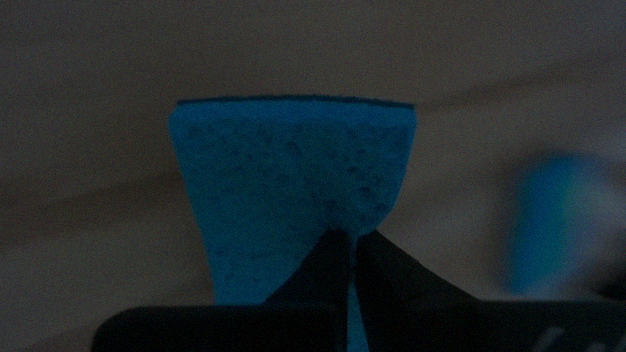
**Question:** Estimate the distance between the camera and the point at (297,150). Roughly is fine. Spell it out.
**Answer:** eight centimetres

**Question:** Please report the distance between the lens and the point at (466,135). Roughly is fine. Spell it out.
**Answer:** seventeen centimetres

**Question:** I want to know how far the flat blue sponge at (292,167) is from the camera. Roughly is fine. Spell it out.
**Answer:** nine centimetres

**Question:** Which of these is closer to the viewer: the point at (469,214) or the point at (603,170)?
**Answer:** the point at (469,214)

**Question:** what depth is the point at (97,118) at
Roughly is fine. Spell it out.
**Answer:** ten centimetres

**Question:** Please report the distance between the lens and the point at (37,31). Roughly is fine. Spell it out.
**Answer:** eight centimetres

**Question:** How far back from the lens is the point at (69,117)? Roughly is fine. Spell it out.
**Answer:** nine centimetres

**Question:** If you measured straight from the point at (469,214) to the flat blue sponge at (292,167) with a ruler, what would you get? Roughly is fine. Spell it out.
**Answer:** fifteen centimetres

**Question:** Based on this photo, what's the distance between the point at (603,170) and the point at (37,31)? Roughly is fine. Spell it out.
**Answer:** thirty-seven centimetres

